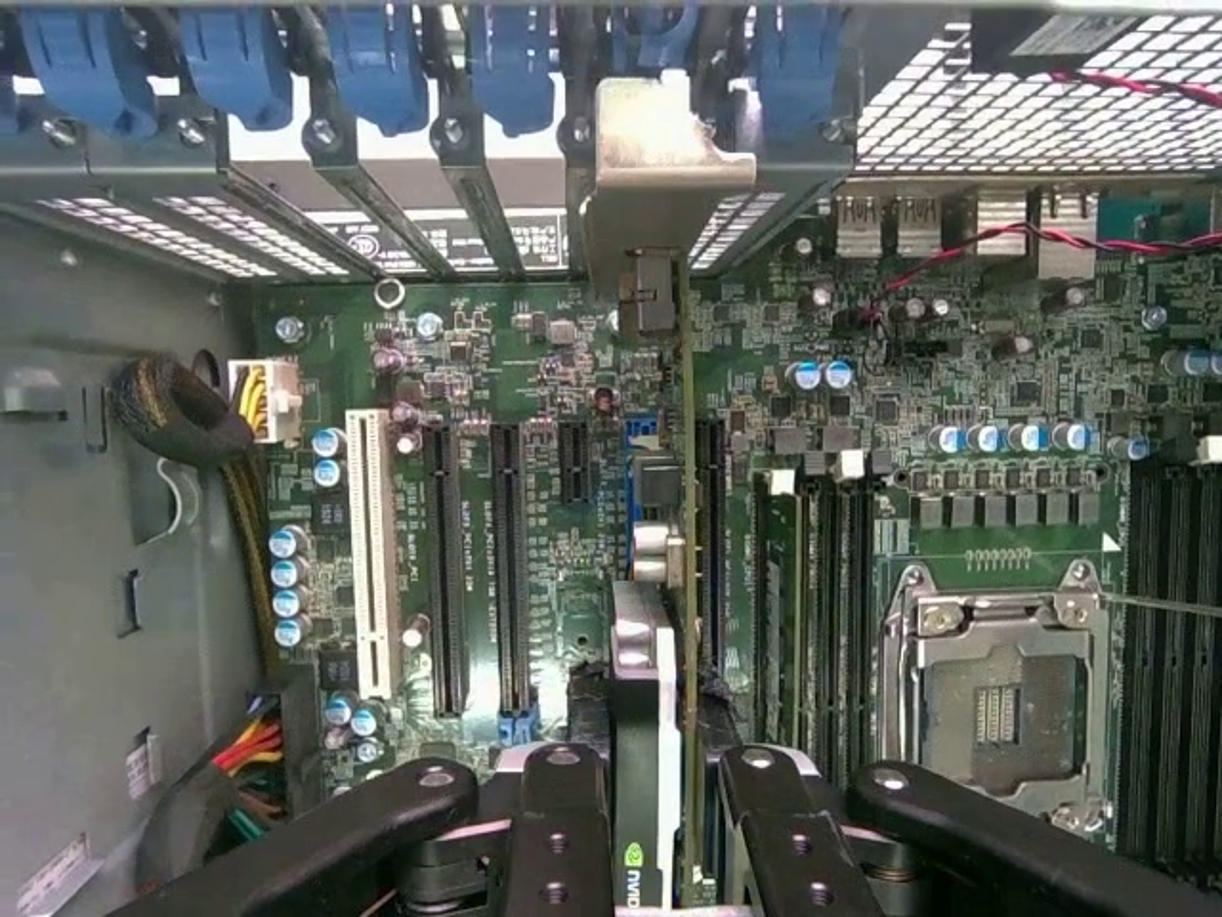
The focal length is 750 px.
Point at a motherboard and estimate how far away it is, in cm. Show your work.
Location: (919, 453)
Edges: (270, 485), (1129, 538)
Size in pixels = √((1129 - 270)² + (538 - 485)²) = 861 px
Actual size ≈ 27.5 cm
Depth = focal length · actual size / size in pixels = 750 · 27.5 / 861 = 24.0 cm
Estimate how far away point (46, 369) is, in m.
0.15
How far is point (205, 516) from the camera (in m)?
0.21
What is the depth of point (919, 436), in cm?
23.7
